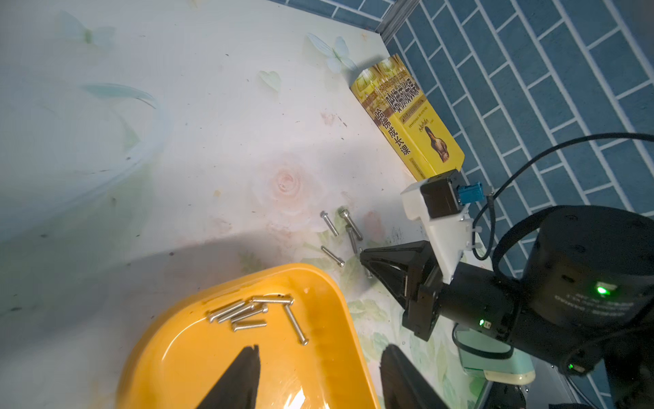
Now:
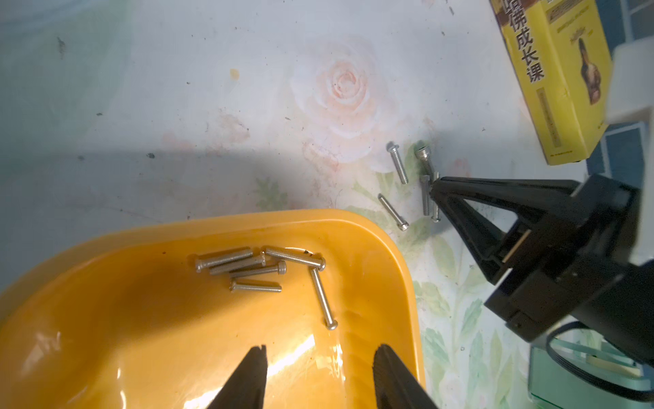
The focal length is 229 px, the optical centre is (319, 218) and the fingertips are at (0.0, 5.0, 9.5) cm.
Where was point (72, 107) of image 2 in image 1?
[121, 235]
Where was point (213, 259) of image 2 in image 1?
[219, 312]
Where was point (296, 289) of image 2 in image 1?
[276, 322]
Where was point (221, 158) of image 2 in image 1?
[215, 246]
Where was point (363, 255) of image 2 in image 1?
[315, 289]
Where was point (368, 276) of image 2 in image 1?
[321, 302]
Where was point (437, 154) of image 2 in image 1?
[354, 212]
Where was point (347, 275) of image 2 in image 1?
[308, 305]
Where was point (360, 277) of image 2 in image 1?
[317, 304]
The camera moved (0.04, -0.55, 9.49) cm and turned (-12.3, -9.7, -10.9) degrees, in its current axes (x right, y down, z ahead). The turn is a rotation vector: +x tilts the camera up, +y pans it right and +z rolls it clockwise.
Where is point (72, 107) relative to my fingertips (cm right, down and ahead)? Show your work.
Match in image 1: (121, 235)
Lens distortion: small
Corrected for the turn = (121, 235) rotated by (12.3, 9.7, 10.9) degrees = (182, 156)
Disparity in x = 182 - 72 = 110 px
Pixels from centre = 182 - 319 = -137 px
Depth = (focal length * move right - pixels from centre * move ahead) / disparity = (229 * 0.04 - (-137) * 9.49) / 110 = (9.16 - (-1300.13)) / 110 = 1309.29 / 110 = 11.9 cm
Right of the camera: about -12.8 cm
Down from the camera: about -5.4 cm
Offset = (right, down, depth) - fingertips = (-12.8, -5.4, 11.9) - (0.0, 5.0, 9.5) = (-12.8, -10.4, 2.4) cm
Between the fingers? no
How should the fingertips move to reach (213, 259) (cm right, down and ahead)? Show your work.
Match in image 1: (219, 312)
Lens distortion: small
Corrected for the turn = (219, 312) rotated by (12.3, 9.7, 10.9) degrees = (257, 240)
Disparity in x = 257 - 213 = 44 px
Pixels from centre = 257 - 319 = -62 px
Depth = (focal length * move right - pixels from centre * move ahead) / disparity = (229 * 0.04 - (-62) * 9.49) / 44 = (9.16 - (-588.38)) / 44 = 597.54 / 44 = 13.6 cm
Right of the camera = (x - centre x) * depth / focal length = (213 - 319) * 13.6 / 229 = -6.3 cm
Down from the camera = (y - centre y) * depth / focal length = (259 - 218) * 13.6 / 229 = 2.4 cm
Offset = (right, down, depth) - fingertips = (-6.3, 2.4, 13.6) - (0.0, 5.0, 9.5) = (-6.3, -2.6, 4.1) cm
Between the fingers? no
